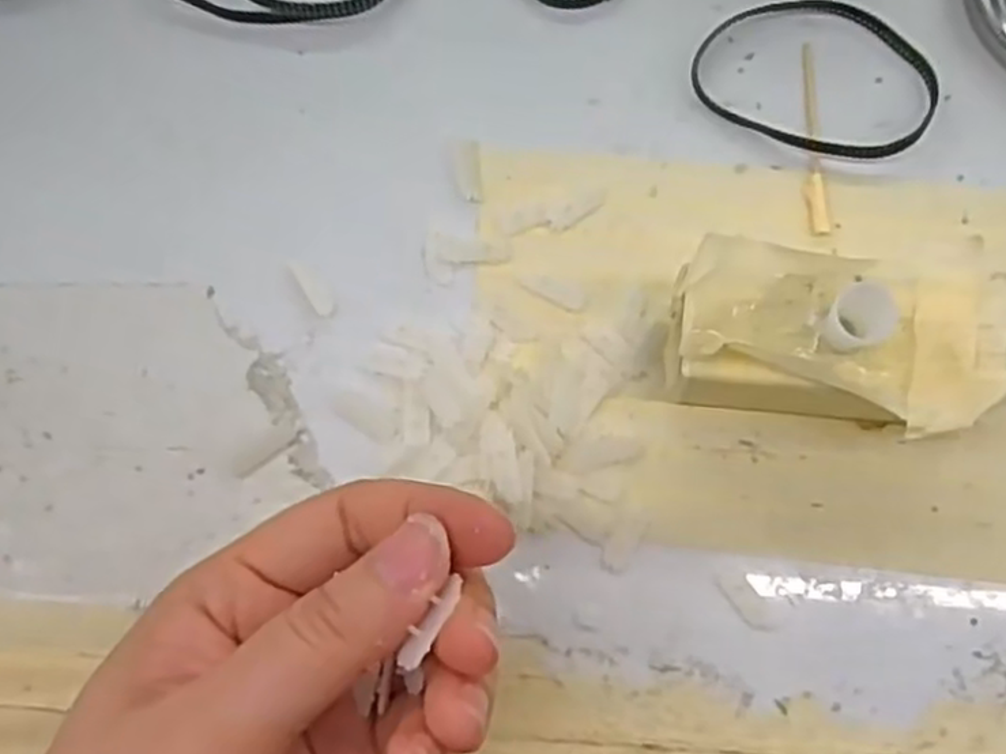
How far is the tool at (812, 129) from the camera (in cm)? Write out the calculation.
Edge pixels: (802, 44), (824, 237)
Actual span across the line of sight ~ 5.6 cm
Span in pixels = sqrt((824 - 802)**2 + (237 - 44)**2) = 194 px
Focal length ~ 920 px
Depth = focal length * actual span / span in pixels = 920 * 5.6 / 194 = 26.6 cm
